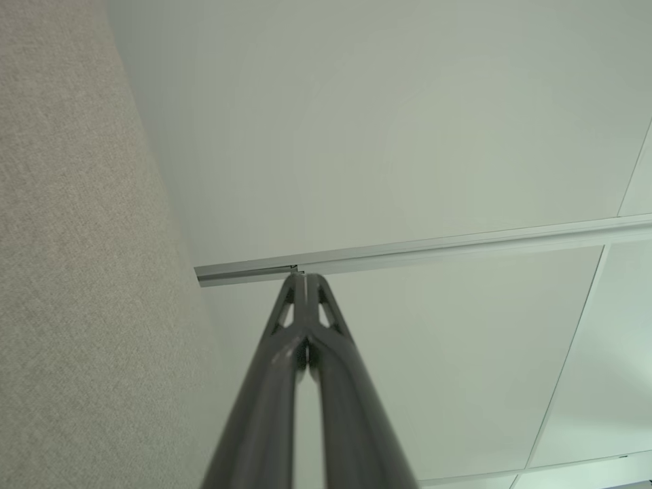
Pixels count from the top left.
Prompt: nearer the camera? the spot at pixel x=168, y=438 or the spot at pixel x=161, y=32
Tell me briefly.
Response: The spot at pixel x=168, y=438, by the look of it.

Prompt: closer one? the spot at pixel x=46, y=115 / the spot at pixel x=600, y=286
Answer in a sentence.
Response: The spot at pixel x=46, y=115 sits closer.

Prompt: Give the depth of the spot at pixel x=452, y=254 relative to the camera. Tell me briefly.
Response: Roughly 33.6 inches from the viewpoint.

Prompt: How much distance separates the camera from the spot at pixel x=350, y=148? Tell me briefly.
Response: Roughly 27.5 inches.

Prompt: Under 4 inches from the camera, the spot at pixel x=5, y=294? Yes or no?
Response: no

